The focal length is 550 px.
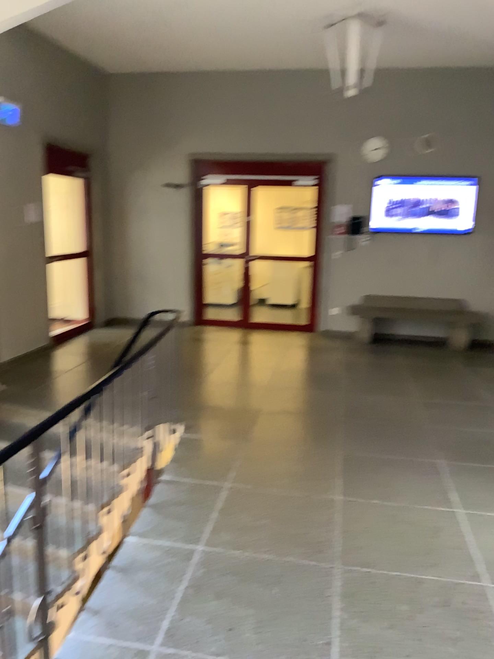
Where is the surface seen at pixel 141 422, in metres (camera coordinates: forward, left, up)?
(4.44, 0.85, -0.81)

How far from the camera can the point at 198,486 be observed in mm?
3314

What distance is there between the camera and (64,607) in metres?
2.02

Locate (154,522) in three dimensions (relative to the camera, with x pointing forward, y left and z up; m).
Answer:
(2.90, 0.49, -1.06)

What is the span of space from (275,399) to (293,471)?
1.36 meters

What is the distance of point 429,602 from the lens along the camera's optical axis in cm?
237

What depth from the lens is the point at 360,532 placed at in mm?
2871

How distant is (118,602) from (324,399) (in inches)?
115

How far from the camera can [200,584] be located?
8.03ft

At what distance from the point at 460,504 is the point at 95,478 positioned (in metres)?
2.47

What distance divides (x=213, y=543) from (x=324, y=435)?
5.24 ft

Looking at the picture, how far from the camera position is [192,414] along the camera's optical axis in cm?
448

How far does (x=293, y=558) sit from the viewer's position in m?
2.64

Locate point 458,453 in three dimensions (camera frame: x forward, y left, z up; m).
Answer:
(3.86, -1.49, -0.92)

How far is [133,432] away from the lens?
4.33 metres

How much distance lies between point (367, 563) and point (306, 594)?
39cm

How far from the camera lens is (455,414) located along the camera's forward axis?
459cm
